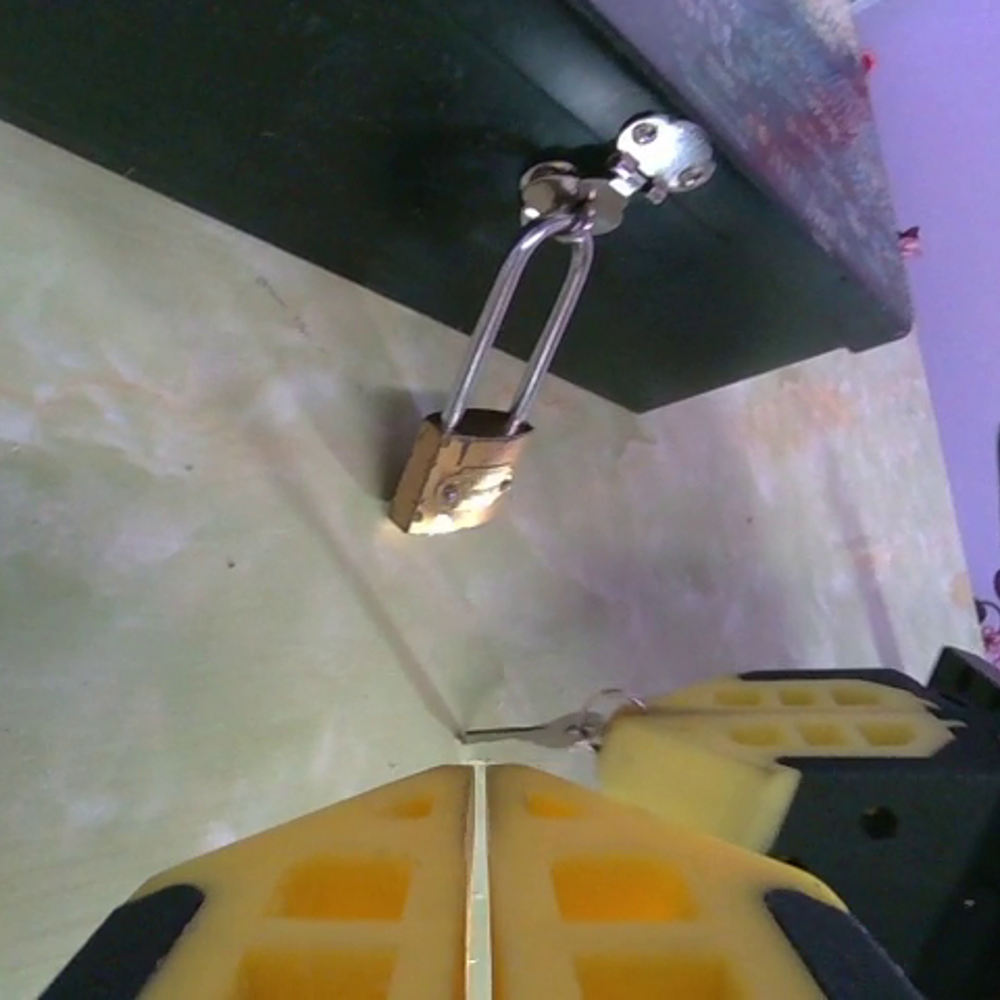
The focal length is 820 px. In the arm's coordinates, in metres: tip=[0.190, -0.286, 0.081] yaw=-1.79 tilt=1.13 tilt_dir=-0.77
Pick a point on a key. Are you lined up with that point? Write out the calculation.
Key: pixel (538, 730)
Where the gripper would land if it went straight down: (183, 769)
Error right in the image ≈ 0.089 m
Error up in the image ≈ 0.014 m
Image right, in the arm's axes = (cos(yaw), sin(yaw)) = (cos(-1.79), sin(-1.79)) = (-0.217, -0.976)
Image up, in the arm's axes = (-sin(yaw), cos(yaw)) = (0.976, -0.217)
Move = error right · image right + error up · image up = 0.089 · (-0.217, -0.976) + 0.014 · (0.976, -0.217) = (-0.006, -0.090) m
Goal = tip + move = (0.190, -0.286) + (-0.006, -0.090) = (0.184, -0.376) m
Length of the move = √((-0.006)² + (-0.090)²) = 0.090 m
Lined up (within 0.02 m)? 0.090 ≥ 0.02, so no
